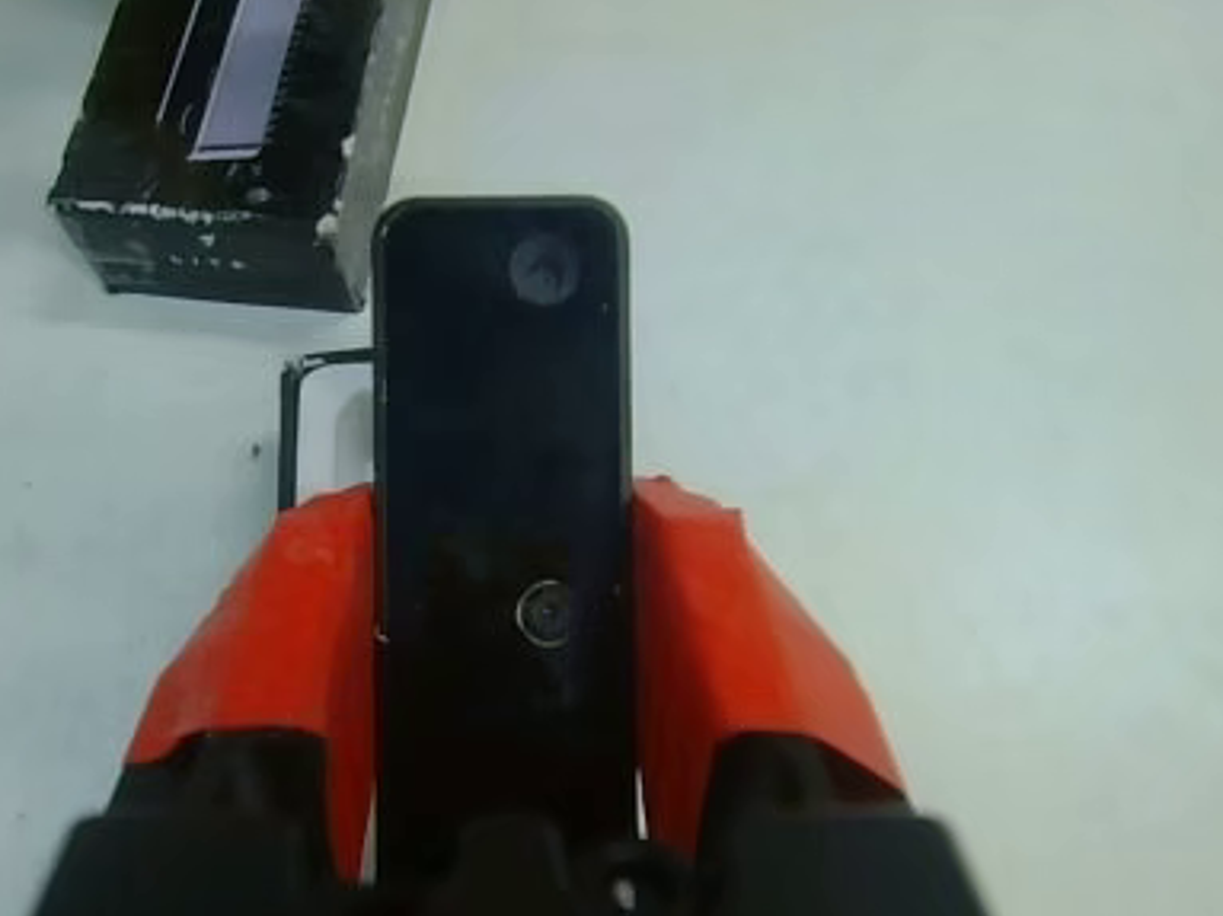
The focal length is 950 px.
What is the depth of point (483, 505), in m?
0.107
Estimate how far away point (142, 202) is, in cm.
17.0
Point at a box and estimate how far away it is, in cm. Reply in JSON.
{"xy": [228, 157], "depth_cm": 17.2}
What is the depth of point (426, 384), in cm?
10.8
